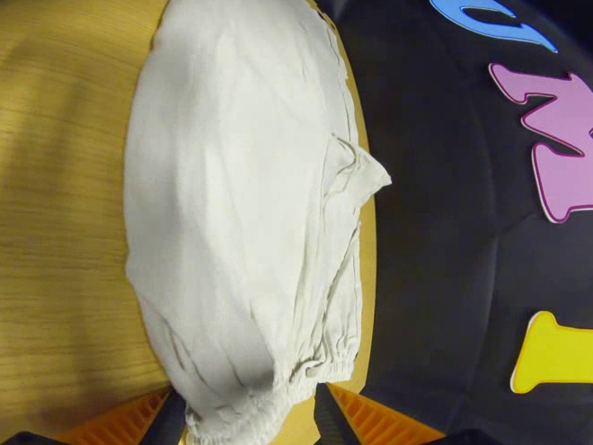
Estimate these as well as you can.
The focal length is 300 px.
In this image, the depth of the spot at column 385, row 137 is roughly 0.596 m.
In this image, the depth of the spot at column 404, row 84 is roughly 0.565 m.
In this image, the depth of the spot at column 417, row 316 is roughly 0.490 m.
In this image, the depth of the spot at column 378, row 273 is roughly 0.571 m.
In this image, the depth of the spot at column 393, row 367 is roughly 0.495 m.
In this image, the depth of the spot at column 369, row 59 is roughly 0.623 m.
